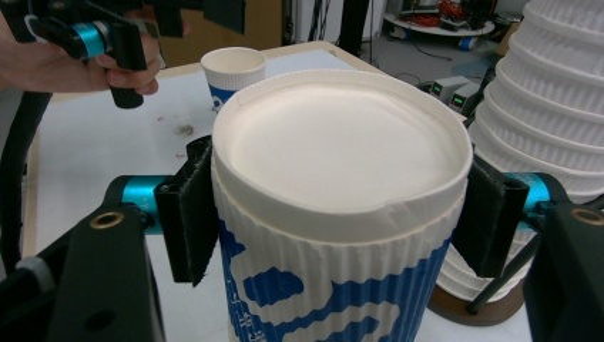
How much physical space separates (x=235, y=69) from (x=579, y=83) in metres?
0.346

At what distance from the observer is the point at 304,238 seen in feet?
0.202

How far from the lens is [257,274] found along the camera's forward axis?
0.073m

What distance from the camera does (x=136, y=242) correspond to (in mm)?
62

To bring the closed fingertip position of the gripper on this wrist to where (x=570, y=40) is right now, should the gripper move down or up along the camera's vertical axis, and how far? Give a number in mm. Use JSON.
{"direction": "up", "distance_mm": 61}

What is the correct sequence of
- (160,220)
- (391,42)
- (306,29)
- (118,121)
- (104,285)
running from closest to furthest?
(104,285) < (160,220) < (118,121) < (306,29) < (391,42)

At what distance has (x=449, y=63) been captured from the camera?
2.337 m

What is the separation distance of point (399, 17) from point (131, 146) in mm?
2793

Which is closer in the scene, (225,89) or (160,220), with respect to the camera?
(160,220)

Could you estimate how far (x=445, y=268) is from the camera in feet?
0.767

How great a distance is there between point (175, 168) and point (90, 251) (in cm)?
31.9

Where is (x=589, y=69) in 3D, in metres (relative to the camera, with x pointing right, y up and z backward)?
(0.119, 0.042, -0.128)

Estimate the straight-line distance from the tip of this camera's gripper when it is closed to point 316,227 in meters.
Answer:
0.053

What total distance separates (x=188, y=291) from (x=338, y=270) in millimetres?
224

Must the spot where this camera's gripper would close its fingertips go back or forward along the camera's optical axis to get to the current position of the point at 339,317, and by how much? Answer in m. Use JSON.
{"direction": "back", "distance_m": 0.041}

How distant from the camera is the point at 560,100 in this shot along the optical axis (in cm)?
13.9

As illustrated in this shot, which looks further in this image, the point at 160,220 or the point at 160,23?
the point at 160,23

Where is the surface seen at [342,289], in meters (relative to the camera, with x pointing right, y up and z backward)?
(0.009, -0.026, -0.066)

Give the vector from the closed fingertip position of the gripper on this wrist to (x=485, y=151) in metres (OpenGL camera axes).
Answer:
(0.098, 0.017, -0.068)

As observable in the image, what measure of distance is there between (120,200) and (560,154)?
0.187m

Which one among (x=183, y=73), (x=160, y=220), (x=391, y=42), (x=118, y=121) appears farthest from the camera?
(x=391, y=42)

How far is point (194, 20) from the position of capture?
5.632 ft

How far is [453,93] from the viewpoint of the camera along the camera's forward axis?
1.730 meters

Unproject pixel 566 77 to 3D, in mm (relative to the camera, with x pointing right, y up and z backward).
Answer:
(115, 40, -134)

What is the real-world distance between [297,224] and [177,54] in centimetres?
200.4

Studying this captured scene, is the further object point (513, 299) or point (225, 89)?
point (225, 89)

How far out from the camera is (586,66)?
0.422 ft
